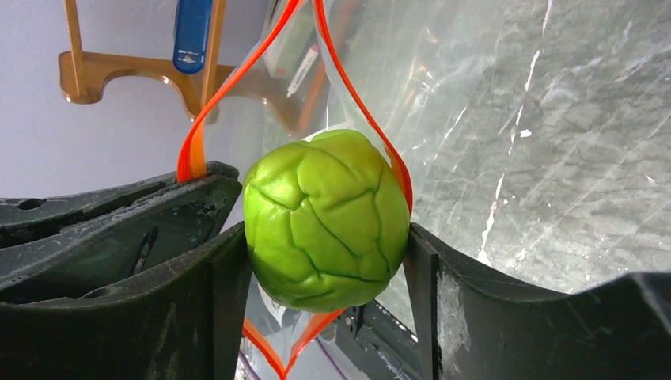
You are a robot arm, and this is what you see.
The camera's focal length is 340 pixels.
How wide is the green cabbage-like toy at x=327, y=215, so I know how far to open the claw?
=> Somewhere near 0.058 meters.
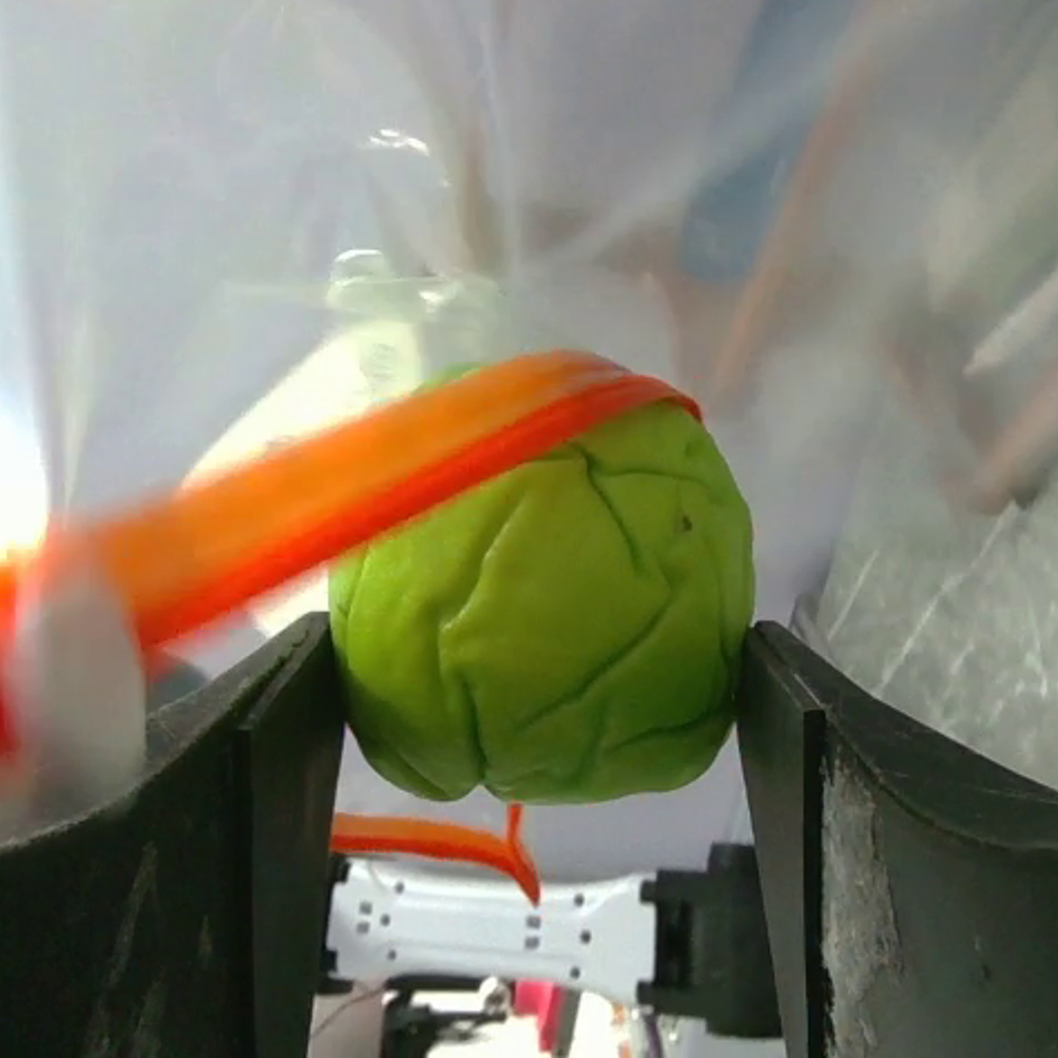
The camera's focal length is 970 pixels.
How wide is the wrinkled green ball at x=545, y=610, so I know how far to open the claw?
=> Somewhere near 0.059 meters.
